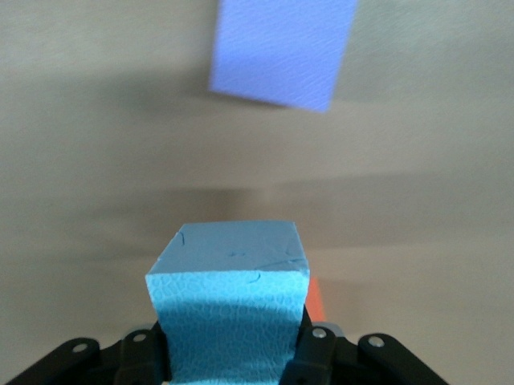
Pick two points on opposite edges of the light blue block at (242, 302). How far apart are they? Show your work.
Actual span ≈ 5.5 cm
Opposite edges: (152, 302), (303, 302)
Span in the image = 303 - 152 = 151 px
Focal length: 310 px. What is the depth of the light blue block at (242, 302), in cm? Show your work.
Depth = focal length · actual span / span in the image = 310 · 5.5 / 151 = 11.3 cm
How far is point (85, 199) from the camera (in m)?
0.26
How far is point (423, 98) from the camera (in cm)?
22.0
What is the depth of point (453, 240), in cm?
26.8
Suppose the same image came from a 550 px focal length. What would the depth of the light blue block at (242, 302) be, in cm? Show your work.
Depth = focal length · actual span / span in the image = 550 · 5.5 / 151 = 20.0 cm
